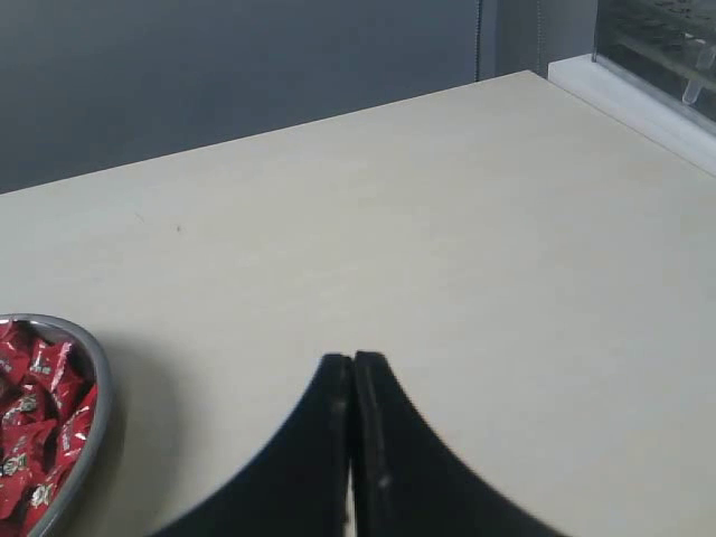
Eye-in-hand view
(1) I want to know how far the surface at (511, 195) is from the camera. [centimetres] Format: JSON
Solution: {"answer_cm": 49}
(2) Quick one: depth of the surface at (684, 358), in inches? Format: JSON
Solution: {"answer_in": 13}
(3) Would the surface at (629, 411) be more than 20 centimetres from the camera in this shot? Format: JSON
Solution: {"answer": true}
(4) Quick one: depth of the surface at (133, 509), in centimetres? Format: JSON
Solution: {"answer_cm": 30}
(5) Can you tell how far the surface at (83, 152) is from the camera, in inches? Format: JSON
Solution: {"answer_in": 35}
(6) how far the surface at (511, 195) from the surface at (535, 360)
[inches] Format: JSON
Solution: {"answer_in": 8}
